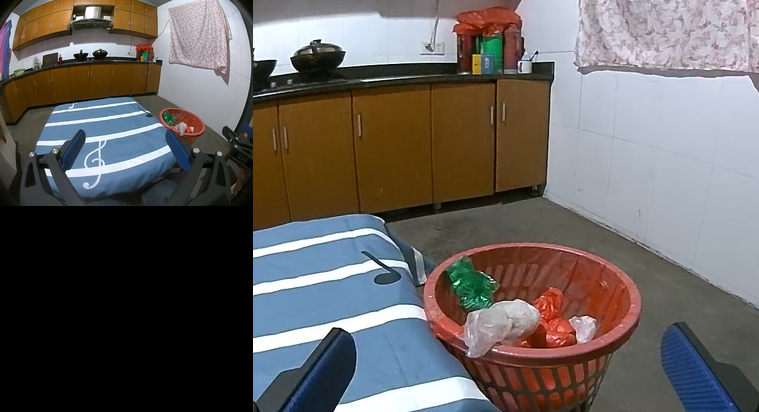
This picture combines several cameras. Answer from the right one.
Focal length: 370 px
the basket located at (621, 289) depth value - 48 cm
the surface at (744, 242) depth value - 120 cm
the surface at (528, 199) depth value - 231 cm
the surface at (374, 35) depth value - 205 cm
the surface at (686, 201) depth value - 144 cm
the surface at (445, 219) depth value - 198 cm
